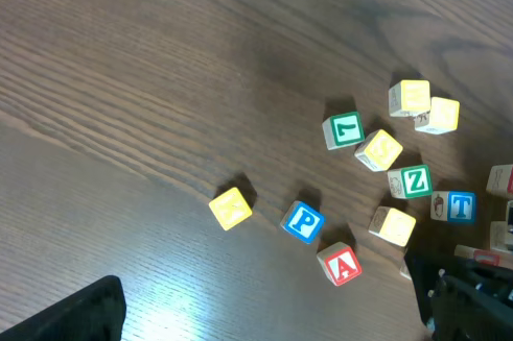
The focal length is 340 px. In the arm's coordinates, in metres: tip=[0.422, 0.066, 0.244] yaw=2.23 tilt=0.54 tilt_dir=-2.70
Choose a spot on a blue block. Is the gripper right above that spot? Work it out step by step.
Blue block: pixel (305, 222)
Where the gripper would land: (242, 225)
Offset right in the picture ≈ 0.059 m
Offset up in the picture ≈ 0.006 m
Picture right, in the arm's axes = (cos(yaw), sin(yaw)) = (cos(2.23), sin(2.23)) = (-0.612, 0.790)
Picture up, in the arm's axes = (-sin(yaw), cos(yaw)) = (-0.790, -0.612)
Move = offset right × picture right + offset up × picture up = 0.059 × (-0.612, 0.790) + 0.006 × (-0.790, -0.612) = (-0.041, 0.043) m
Target = tip + move = (0.422, 0.066) + (-0.041, 0.043) = (0.381, 0.109) m
Length of the move = √((-0.041)² + 0.043²) = 0.059 m
Lined up (within 0.02 m)? 0.059 ≥ 0.02, so no
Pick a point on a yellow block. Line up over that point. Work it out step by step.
Yellow block: pixel (230, 208)
Where the gripper would land: (242, 225)
Offset right in the picture ≈ -0.012 m
Offset up in the picture ≈ 0.020 m
Picture right, in the arm's axes = (cos(yaw), sin(yaw)) = (cos(2.23), sin(2.23)) = (-0.612, 0.790)
Picture up, in the arm's axes = (-sin(yaw), cos(yaw)) = (-0.790, -0.612)
Move = offset right × picture right + offset up × picture up = -0.012 × (-0.612, 0.790) + 0.020 × (-0.790, -0.612) = (-0.008, -0.022) m
Target = tip + move = (0.422, 0.066) + (-0.008, -0.022) = (0.414, 0.044) m
Length of the move = √((-0.008)² + (-0.022)²) = 0.023 m
Already lined up (within 0.02 m)? 0.023 ≥ 0.02, so no
